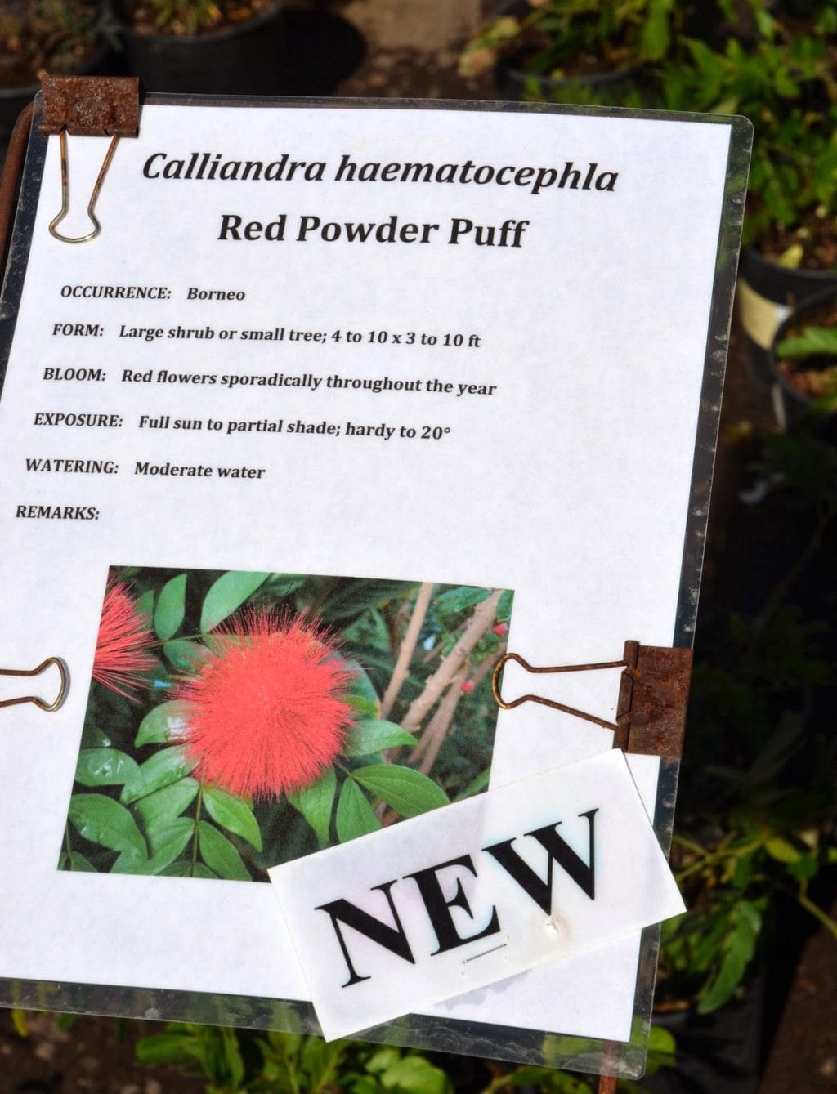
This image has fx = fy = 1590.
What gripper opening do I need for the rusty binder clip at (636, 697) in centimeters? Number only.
3.2
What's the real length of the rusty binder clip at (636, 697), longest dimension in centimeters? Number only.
5.8
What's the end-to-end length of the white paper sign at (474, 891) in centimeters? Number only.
11.1
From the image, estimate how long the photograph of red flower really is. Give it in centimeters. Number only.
13.6
